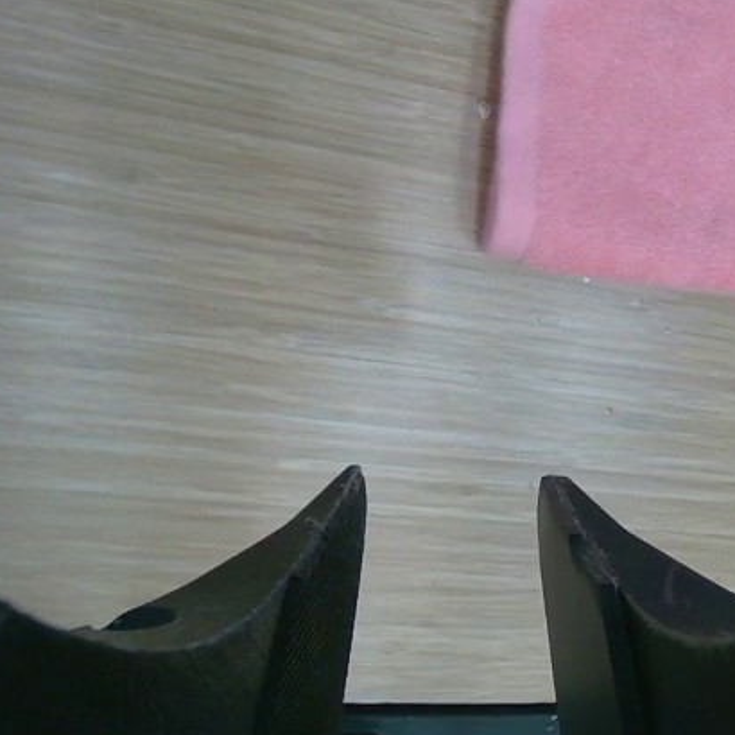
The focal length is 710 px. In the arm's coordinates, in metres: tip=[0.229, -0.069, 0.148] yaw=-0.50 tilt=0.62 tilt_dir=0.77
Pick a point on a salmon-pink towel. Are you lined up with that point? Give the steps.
Salmon-pink towel: at (716, 129)
Spot straight below the gripper: (386, 343)
Error right in the image: about 0.133 m
Error up in the image: about 0.083 m
Image right, in the arm's axes = (cos(yaw), sin(yaw)) = (cos(-0.50), sin(-0.50)) = (0.878, -0.479)
Image up, in the arm's axes = (-sin(yaw), cos(yaw)) = (0.479, 0.878)
Move = error right * image right + error up * image up = 0.133 * (0.878, -0.479) + 0.083 * (0.479, 0.878) = (0.157, 0.009) m
Target = tip + move = (0.229, -0.069) + (0.157, 0.009) = (0.386, -0.060) m
Distance to move = sqrt(0.157^2 + 0.009^2) = 0.157 m
Lined up (within 0.02 m)? 0.157 >= 0.02, so no
